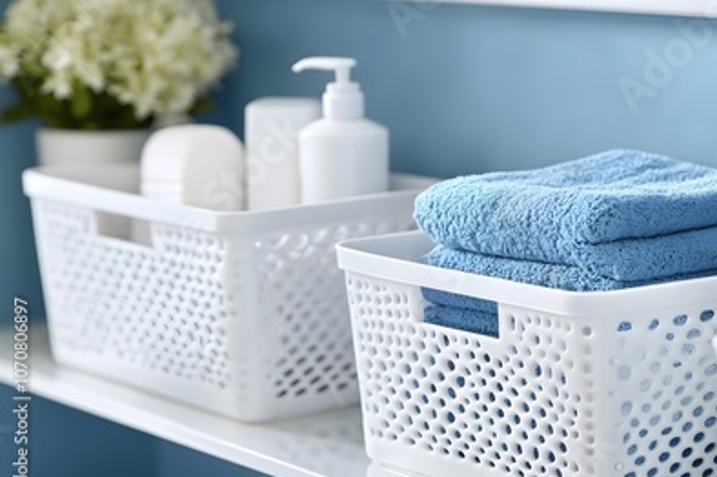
Can you estimate how wide the round cotton pad container actually is? [centimeters] Just the number. -> 8
Please tell me whether the blue terry towel at pixel column 674, row 253 or the round cotton pad container is farther from the camera. -> round cotton pad container
Looking at the soap dispenser pump, how wide is it? [centimeters] Just the number. -> 7
Report the depth value at the white vase. [centimeters] Just the number. -> 207
